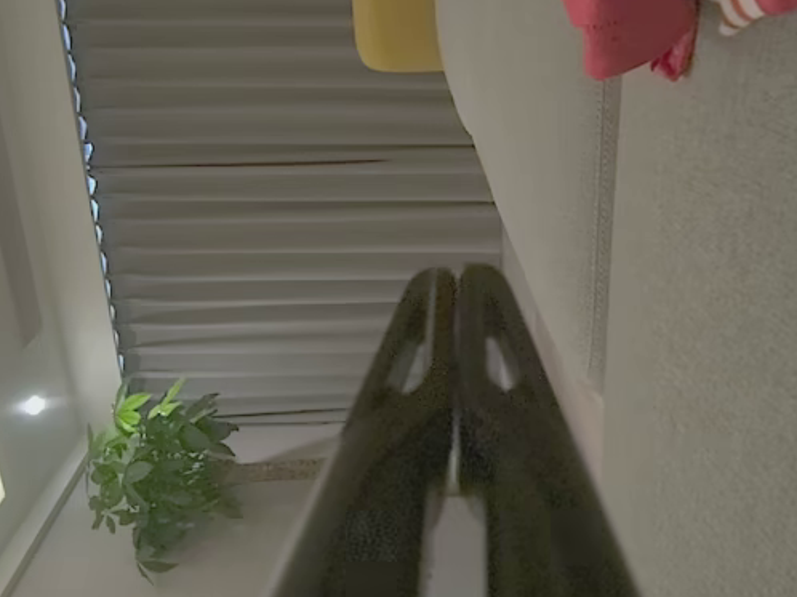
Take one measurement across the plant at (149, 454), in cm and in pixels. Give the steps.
Physical span ≈ 66.1 cm
Opposite edges: (116, 411), (202, 522)
Span in the image = √((202 − 116)² + (522 − 411)²) = 140 px
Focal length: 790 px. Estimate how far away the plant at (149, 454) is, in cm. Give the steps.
Depth = focal length × physical span ÷ span in the image = 790 × 66.1 ÷ 140 = 373.0 cm
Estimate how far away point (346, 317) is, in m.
4.28
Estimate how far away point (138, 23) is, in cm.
371.8
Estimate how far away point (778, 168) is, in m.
0.23
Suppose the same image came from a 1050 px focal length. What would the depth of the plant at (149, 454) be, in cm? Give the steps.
Depth = focal length × physical span ÷ span in the image = 1050 × 66.1 ÷ 140 = 495.8 cm
